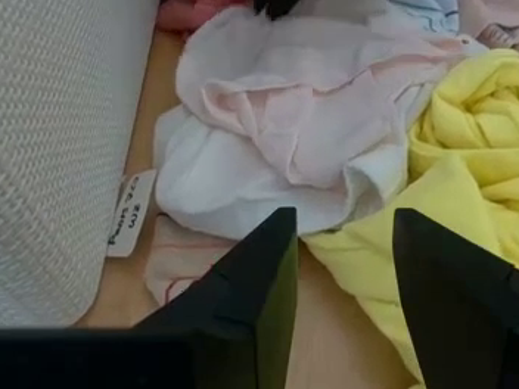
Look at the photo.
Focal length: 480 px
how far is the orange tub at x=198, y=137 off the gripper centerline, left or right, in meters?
I can't find the orange tub in this picture.
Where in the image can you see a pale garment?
x=286, y=100
